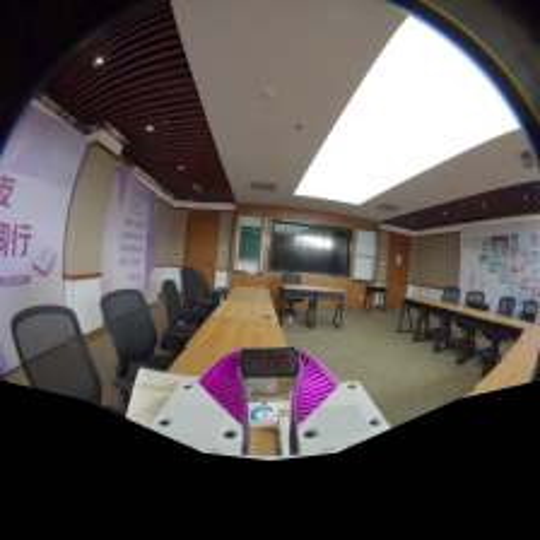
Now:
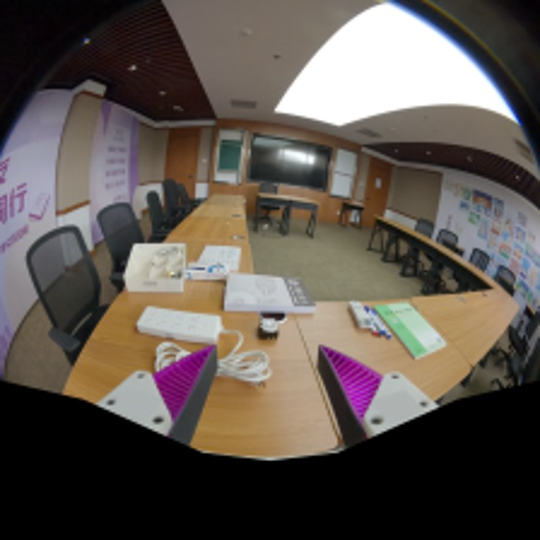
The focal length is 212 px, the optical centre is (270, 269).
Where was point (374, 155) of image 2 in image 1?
[393, 230]
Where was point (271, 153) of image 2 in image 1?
[291, 239]
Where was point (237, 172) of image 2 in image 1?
[258, 261]
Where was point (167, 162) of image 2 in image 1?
[186, 246]
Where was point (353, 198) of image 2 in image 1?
[375, 280]
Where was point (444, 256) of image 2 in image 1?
[478, 320]
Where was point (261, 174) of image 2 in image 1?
[282, 263]
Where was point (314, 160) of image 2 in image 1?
[335, 244]
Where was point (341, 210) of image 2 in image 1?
[364, 295]
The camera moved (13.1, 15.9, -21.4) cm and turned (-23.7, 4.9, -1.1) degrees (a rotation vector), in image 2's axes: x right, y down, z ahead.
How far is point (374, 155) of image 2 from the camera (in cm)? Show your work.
Match in image 1: (393, 230)
Lens distortion: too large to triangulate
Estimated depth ~ 536.6 cm
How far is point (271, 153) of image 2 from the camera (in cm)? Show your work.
Match in image 1: (291, 239)
Lens distortion: too large to triangulate
Estimated depth ~ 494.0 cm
